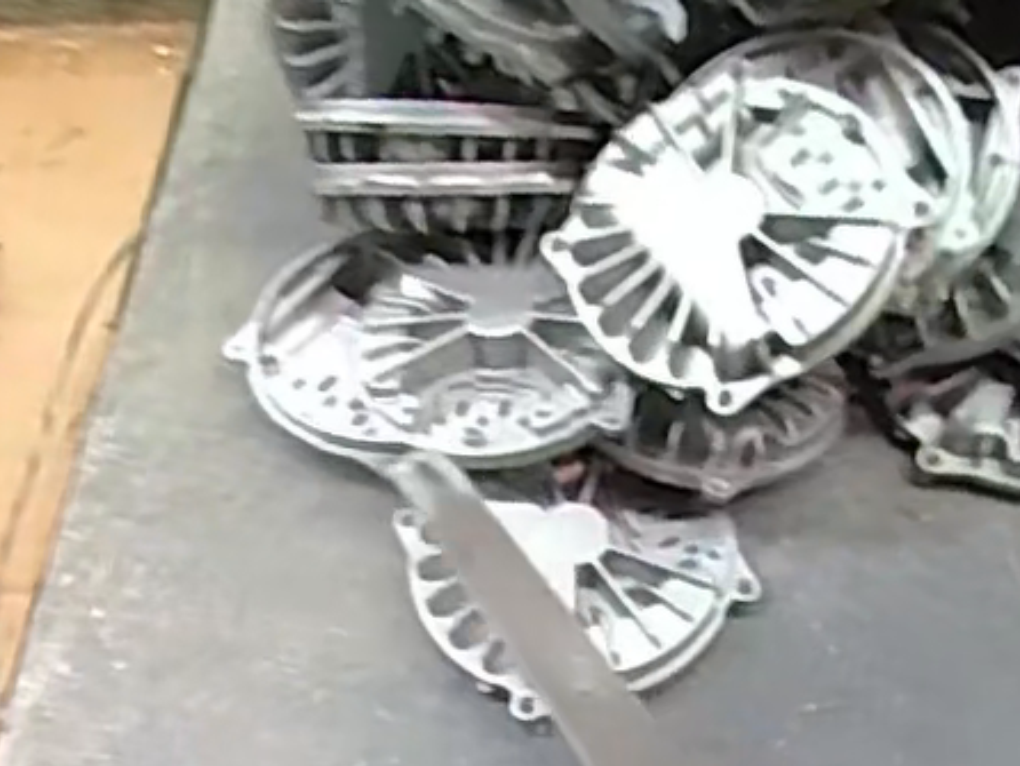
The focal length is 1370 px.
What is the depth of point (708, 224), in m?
0.43
